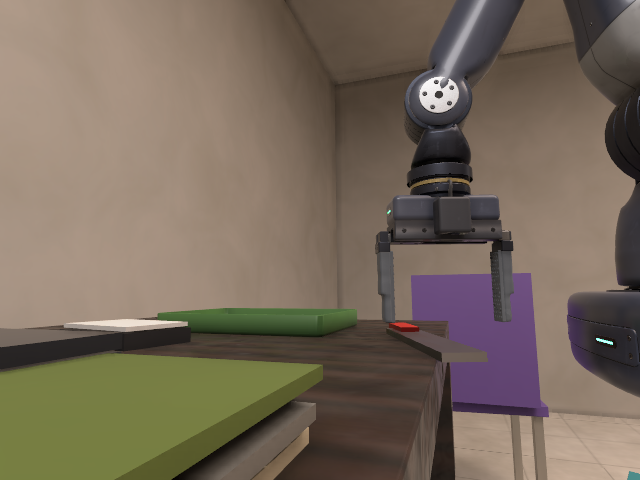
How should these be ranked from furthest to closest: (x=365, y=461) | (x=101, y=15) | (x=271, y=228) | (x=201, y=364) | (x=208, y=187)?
(x=271, y=228), (x=208, y=187), (x=101, y=15), (x=201, y=364), (x=365, y=461)

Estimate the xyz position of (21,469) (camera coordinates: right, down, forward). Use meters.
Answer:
(-0.053, 0.041, 0.071)

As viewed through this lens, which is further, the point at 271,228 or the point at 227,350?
the point at 271,228

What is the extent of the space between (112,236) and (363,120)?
270.2 centimetres

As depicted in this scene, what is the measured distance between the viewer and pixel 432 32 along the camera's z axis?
2.877m

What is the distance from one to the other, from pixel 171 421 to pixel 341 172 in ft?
11.303

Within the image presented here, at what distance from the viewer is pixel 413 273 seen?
3172 millimetres

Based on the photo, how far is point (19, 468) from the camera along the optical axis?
2.82 inches

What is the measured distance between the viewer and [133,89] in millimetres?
1286

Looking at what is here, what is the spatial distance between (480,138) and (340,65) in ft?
4.204

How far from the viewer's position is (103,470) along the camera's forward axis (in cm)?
7.0

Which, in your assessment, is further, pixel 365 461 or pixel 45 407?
pixel 365 461

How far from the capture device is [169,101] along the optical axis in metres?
1.450

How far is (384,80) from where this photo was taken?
11.315ft

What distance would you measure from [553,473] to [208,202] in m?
1.988

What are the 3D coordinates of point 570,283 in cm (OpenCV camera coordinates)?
(177.4, 30.8, 281.2)

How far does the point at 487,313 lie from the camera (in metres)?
1.377

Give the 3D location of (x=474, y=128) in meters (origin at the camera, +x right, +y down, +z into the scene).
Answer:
(1.228, -0.886, 3.154)

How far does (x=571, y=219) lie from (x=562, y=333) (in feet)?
2.673

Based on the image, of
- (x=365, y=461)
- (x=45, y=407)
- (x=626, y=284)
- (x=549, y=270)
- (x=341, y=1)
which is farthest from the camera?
(x=549, y=270)

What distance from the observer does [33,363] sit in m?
0.236

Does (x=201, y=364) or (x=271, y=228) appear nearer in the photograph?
(x=201, y=364)

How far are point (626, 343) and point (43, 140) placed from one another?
1199mm
